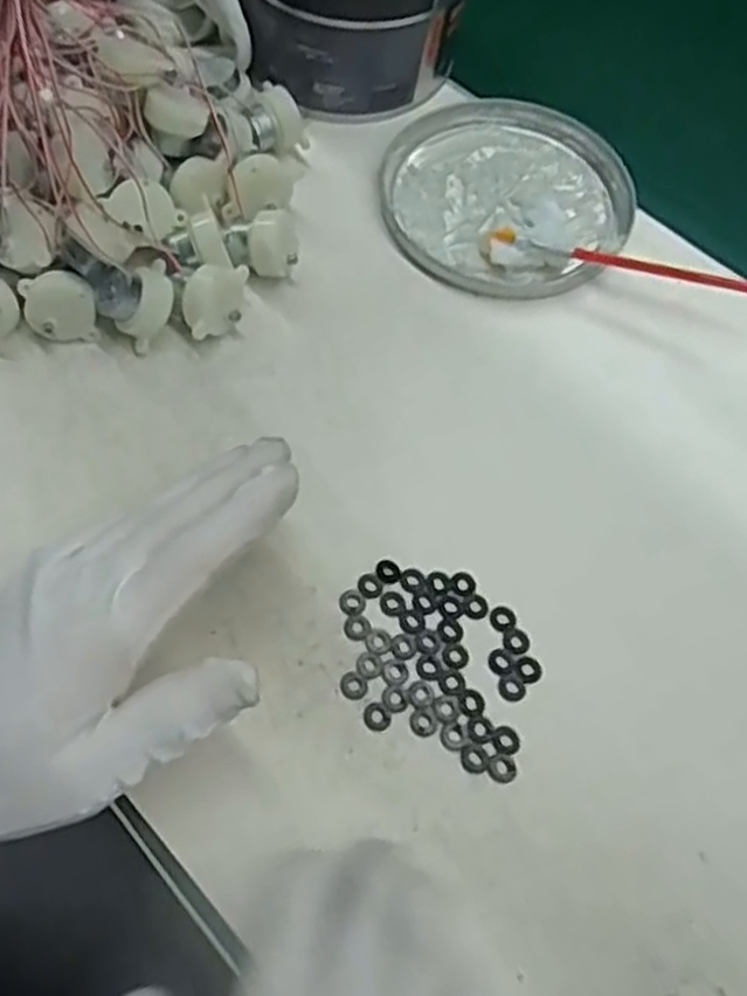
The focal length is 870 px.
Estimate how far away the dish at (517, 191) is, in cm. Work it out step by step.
Opposite edges: (378, 199), (636, 199)
Physical size ≈ 13.9 cm
Size in the image = 636 - 378 = 258 px
Distance from the camera = focal length · physical size / size in the image = 870 · 13.9 / 258 = 46.9 cm
